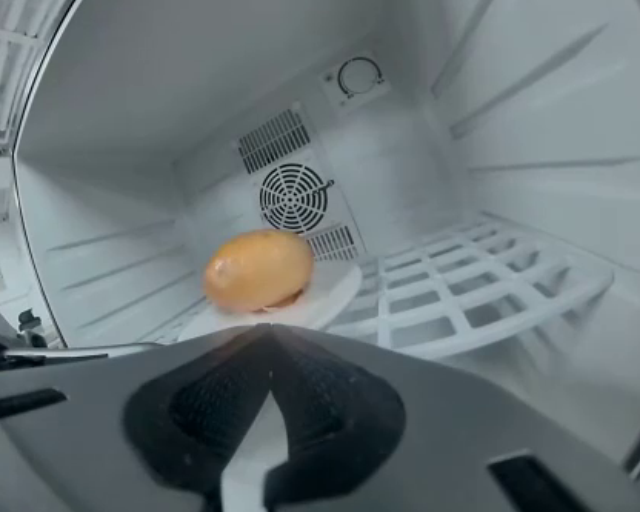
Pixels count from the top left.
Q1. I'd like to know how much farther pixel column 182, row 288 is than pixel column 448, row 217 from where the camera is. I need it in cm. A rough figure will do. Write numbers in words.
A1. five centimetres

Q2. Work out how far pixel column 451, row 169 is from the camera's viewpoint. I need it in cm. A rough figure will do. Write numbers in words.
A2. twenty-one centimetres

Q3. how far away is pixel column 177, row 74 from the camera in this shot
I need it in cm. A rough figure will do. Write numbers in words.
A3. fourteen centimetres

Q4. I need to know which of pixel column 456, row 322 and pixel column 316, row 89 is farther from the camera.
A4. pixel column 316, row 89

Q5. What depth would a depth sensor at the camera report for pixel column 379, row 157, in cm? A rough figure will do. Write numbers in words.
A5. twenty-three centimetres

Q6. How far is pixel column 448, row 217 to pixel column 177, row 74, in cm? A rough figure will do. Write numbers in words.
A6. twenty-nine centimetres

